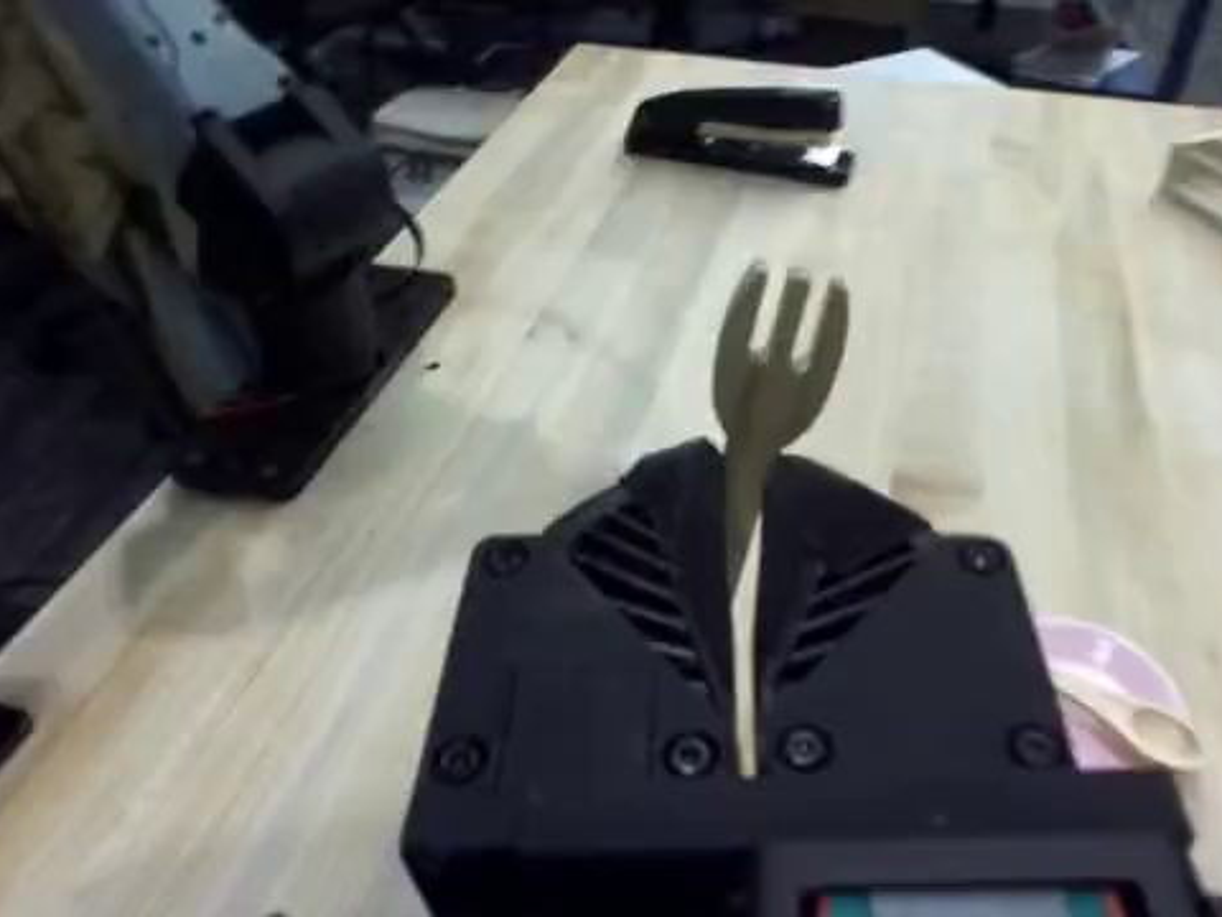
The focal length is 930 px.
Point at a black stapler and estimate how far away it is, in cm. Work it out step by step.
Location: (734, 128)
Edges: (638, 107), (829, 138)
Size in the image = √((829 − 638)² + (138 − 107)²) = 193 px
Real size ≈ 15.1 cm
Depth = focal length × real size / size in the image = 930 × 15.1 / 193 = 72.8 cm
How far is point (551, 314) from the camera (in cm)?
58.5
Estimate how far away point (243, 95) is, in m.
0.409
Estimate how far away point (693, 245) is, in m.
0.651
